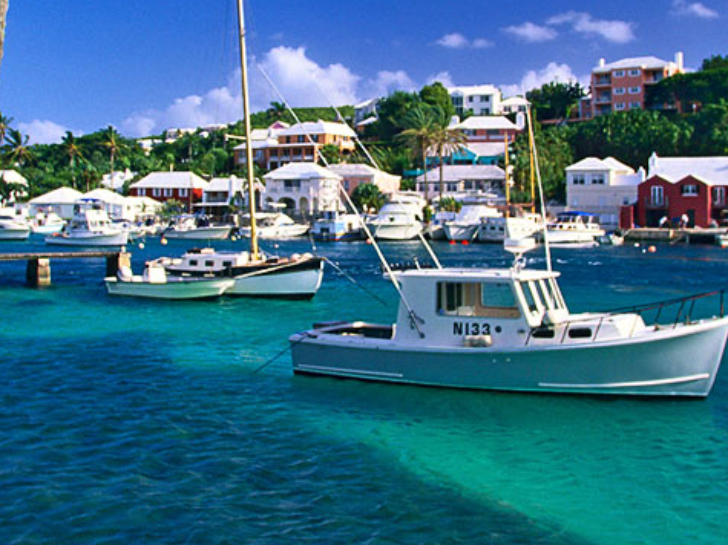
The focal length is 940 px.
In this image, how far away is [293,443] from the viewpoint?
1706 cm

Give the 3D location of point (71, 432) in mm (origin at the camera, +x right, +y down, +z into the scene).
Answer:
(-5448, 2973, 17328)

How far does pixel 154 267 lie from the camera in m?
42.6

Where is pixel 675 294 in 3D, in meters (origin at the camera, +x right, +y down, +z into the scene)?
(15.20, 1.08, 46.73)

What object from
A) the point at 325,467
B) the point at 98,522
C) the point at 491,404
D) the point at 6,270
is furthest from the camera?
the point at 6,270

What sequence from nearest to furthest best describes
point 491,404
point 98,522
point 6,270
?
point 98,522 < point 491,404 < point 6,270

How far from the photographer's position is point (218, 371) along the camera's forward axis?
79.9 feet

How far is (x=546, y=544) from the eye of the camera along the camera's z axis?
12.0m

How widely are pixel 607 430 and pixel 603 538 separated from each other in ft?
19.5

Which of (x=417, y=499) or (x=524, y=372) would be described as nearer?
(x=417, y=499)

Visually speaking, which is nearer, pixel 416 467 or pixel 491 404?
pixel 416 467

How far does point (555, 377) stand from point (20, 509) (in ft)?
37.5

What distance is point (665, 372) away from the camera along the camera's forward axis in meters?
19.8

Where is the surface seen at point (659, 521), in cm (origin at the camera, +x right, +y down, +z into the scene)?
(405, 342, 1317)

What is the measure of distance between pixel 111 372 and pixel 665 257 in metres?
56.3

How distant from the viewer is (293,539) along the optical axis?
12.0 meters

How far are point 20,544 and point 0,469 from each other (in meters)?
3.61

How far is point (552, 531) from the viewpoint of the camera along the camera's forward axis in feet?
41.0

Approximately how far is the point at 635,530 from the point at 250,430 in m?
7.73

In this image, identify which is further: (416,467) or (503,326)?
(503,326)

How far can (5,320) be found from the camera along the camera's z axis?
112 ft

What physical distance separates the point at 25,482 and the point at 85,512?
1.79 m

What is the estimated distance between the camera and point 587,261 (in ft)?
226
